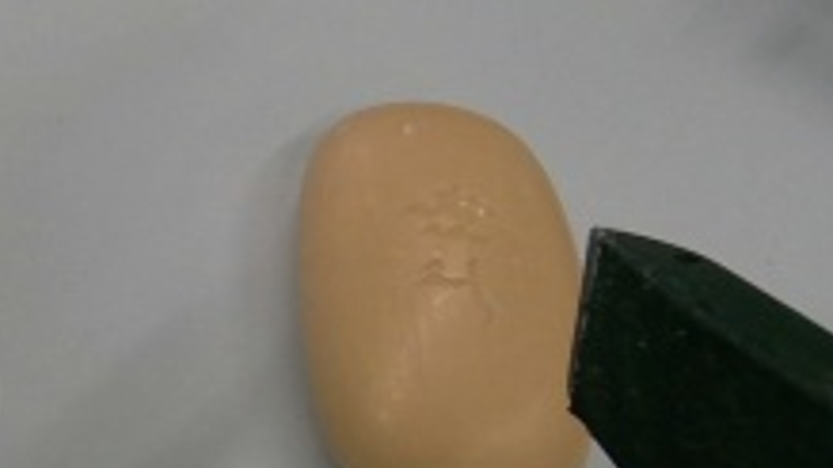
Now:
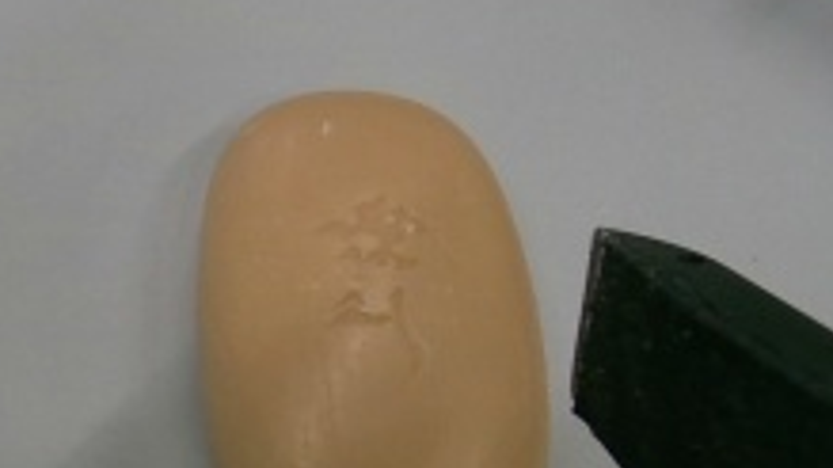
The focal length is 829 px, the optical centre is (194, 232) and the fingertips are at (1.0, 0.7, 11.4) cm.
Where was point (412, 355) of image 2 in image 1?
[486, 311]
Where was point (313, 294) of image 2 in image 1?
[401, 261]
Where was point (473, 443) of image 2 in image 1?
[537, 384]
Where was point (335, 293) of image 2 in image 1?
[420, 260]
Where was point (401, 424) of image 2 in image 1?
[477, 366]
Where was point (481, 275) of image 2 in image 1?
[540, 252]
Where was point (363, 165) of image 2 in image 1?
[440, 160]
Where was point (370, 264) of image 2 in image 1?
[449, 239]
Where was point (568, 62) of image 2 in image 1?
[605, 90]
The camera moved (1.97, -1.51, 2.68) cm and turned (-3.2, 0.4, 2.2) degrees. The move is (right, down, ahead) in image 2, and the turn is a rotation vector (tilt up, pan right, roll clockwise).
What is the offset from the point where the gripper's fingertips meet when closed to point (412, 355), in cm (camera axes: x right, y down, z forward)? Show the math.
In image 1: (486, 311)
Lens distortion: small
Without the rotation = (486, 311) rotated by (3.2, -0.4, -2.2) degrees = (480, 253)
Disparity in y = 253 - 355 = -102 px
Pixels from centre = 253 - 232 = 21 px
Depth = (focal length * move down - pixels from centre * move ahead) / disparity = (829 * (-1.51) - 21 * 2.68) / (-102) = (-1251.79 - 56.28) / (-102) = -1308.07 / (-102) = 12.8 cm
Right of the camera = (x - centre x) * depth / focal length = (412 - 194) * 12.8 / 829 = 3.4 cm
Down from the camera = (y - centre y) * depth / focal length = (355 - 232) * 12.8 / 829 = 1.9 cm
Offset = (right, down, depth) - fingertips = (3.4, 1.9, 12.8) - (1.0, 0.7, 11.4) = (2.4, 1.2, 1.4) cm
If I closed now, would that point be between the fingertips? maybe
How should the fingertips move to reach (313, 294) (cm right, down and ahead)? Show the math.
In image 1: (401, 261)
Lens distortion: small
Without the rotation = (401, 261) rotated by (3.2, -0.4, -2.2) degrees = (395, 207)
Disparity in y = 207 - 294 = -87 px
Pixels from centre = 207 - 232 = -25 px
Depth = (focal length * move down - pixels from centre * move ahead) / disparity = (829 * (-1.51) - (-25) * 2.68) / (-87) = (-1251.79 - (-67)) / (-87) = -1184.79 / (-87) = 13.6 cm
Right of the camera = (x - centre x) * depth / focal length = (313 - 194) * 13.6 / 829 = 2.0 cm
Down from the camera = (y - centre y) * depth / focal length = (294 - 232) * 13.6 / 829 = 1.0 cm
Offset = (right, down, depth) - fingertips = (2.0, 1.0, 13.6) - (1.0, 0.7, 11.4) = (1.0, 0.3, 2.2) cm
If I closed now, would that point be between the fingertips? no
